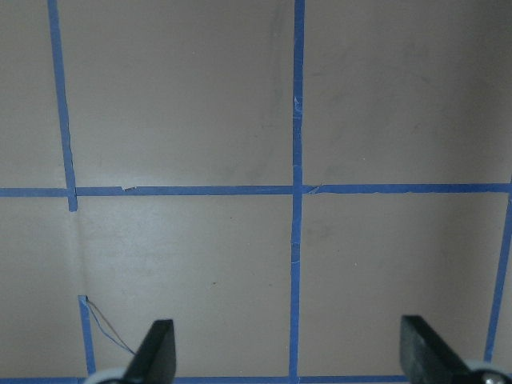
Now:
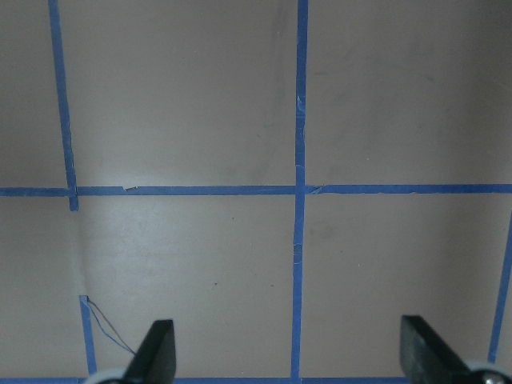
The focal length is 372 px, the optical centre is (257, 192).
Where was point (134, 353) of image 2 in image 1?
[133, 353]
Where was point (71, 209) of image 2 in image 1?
[70, 209]
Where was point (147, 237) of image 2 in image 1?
[146, 237]
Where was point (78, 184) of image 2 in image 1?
[77, 184]
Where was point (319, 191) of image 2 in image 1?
[316, 191]
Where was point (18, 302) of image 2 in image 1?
[17, 302]
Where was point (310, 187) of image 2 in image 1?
[308, 187]
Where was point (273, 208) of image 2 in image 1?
[270, 208]
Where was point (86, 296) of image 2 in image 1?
[85, 296]
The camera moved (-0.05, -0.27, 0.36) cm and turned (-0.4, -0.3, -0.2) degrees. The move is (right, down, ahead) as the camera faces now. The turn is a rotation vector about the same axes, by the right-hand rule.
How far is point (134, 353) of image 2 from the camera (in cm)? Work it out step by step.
Same point in image 1: (133, 353)
Lens distortion: small
Without the rotation = (133, 353) rotated by (0.4, 0.3, 0.2) degrees = (135, 349)
Parallax in y = 349 - 353 = -4 px, too small to triangulate
Depth ≈ 44.5 cm
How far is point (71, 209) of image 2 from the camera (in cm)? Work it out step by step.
Same point in image 1: (70, 209)
Lens distortion: small
Without the rotation = (70, 209) rotated by (0.4, 0.3, 0.2) degrees = (72, 206)
Parallax in y = 206 - 209 = -3 px, too small to triangulate
Depth ≈ 40.6 cm
